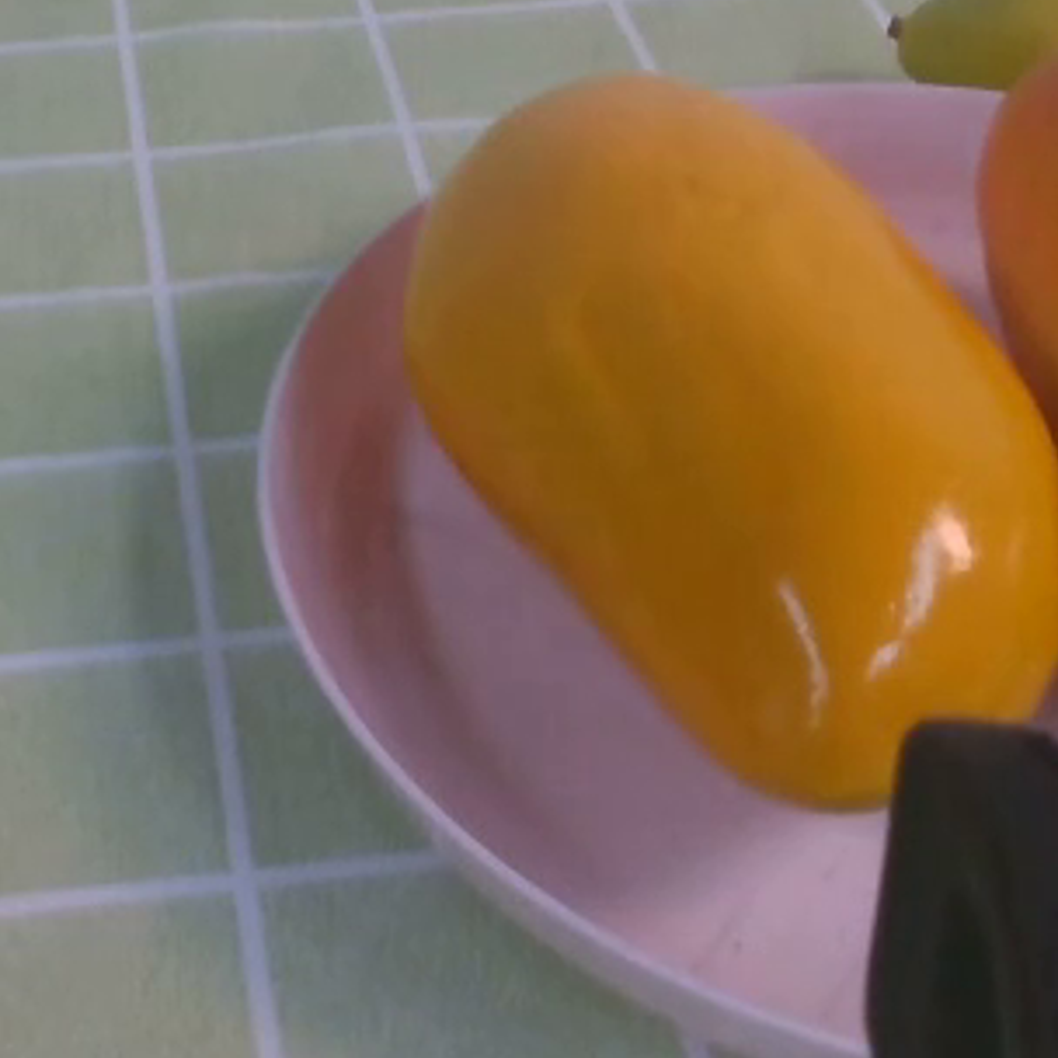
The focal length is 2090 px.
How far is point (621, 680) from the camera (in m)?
0.277
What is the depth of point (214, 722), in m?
0.276
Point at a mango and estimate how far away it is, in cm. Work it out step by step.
Position in the image: (687, 360)
Edges: (568, 587), (930, 272)
Apparent size = √((930 - 568)² + (587 - 272)²) = 480 px
Real size ≈ 6.0 cm
Depth = focal length · real size / apparent size = 2090 · 6.0 / 480 = 26.1 cm
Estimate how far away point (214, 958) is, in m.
0.249
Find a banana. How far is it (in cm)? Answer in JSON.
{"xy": [986, 29], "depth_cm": 35.2}
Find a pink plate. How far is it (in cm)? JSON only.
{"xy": [718, 899], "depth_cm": 25.1}
